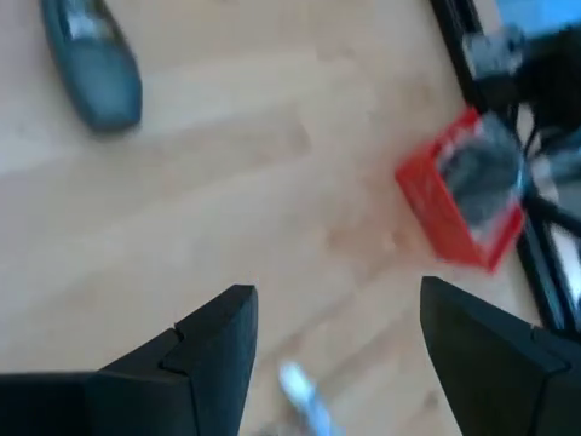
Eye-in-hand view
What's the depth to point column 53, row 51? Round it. 9 in
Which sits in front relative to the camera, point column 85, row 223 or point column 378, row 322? Point column 85, row 223
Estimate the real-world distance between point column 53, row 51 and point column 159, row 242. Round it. 5 in
